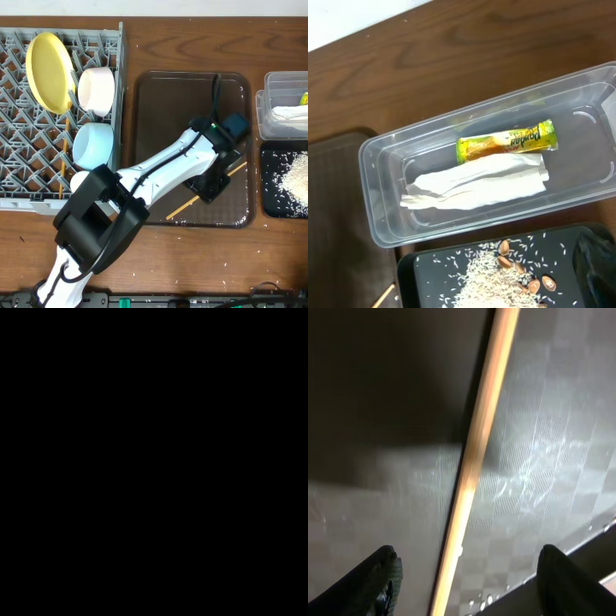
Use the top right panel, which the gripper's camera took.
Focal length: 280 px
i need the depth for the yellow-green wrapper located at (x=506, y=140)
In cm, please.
37.7 cm
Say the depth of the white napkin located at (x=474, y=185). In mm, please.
372 mm
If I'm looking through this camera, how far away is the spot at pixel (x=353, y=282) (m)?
0.408 m
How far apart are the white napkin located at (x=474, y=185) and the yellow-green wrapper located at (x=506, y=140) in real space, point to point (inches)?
2.9 in
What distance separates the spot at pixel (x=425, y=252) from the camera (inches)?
15.6 in
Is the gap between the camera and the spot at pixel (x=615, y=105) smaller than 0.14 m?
No
